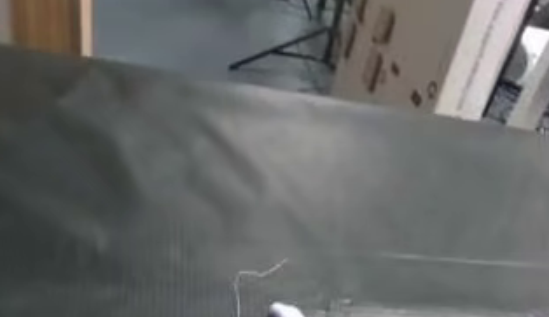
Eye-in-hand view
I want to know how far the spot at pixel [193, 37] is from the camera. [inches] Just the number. 99.6
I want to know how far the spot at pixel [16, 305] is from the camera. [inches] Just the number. 8.3
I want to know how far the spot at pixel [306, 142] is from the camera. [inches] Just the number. 13.9
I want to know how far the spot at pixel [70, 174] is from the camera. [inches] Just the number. 11.1
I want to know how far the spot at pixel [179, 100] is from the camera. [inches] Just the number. 14.3
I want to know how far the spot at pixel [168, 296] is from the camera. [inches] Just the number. 9.1
